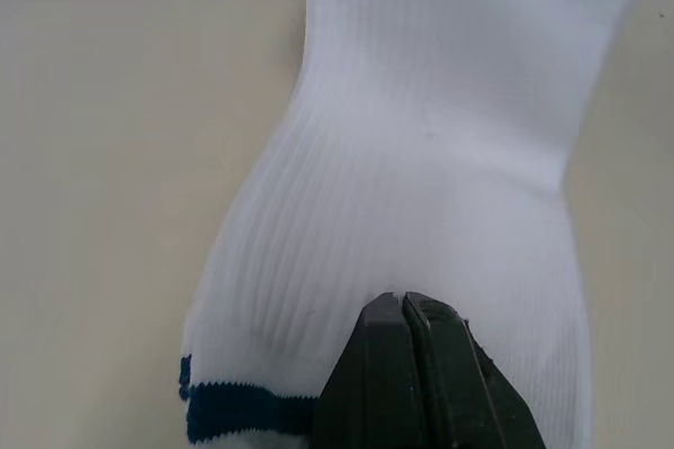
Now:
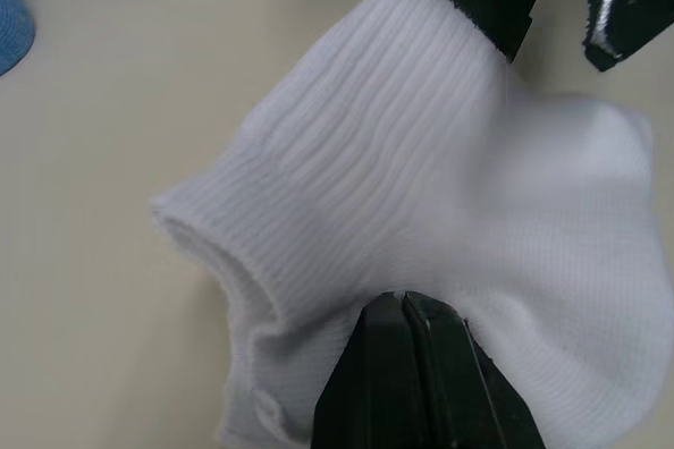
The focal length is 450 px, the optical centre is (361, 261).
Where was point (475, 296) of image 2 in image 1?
hidden
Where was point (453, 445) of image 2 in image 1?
on the gripper
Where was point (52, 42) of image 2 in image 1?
out of view
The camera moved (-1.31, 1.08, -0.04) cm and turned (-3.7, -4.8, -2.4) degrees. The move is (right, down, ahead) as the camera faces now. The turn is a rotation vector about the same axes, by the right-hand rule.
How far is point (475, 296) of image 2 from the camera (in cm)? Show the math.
In image 1: hidden, so can't triangulate
Depth by eye ~ 9.3 cm
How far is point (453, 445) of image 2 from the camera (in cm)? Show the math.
In image 1: it moves with the camera, so can't triangulate
Depth by eye ~ 5.5 cm
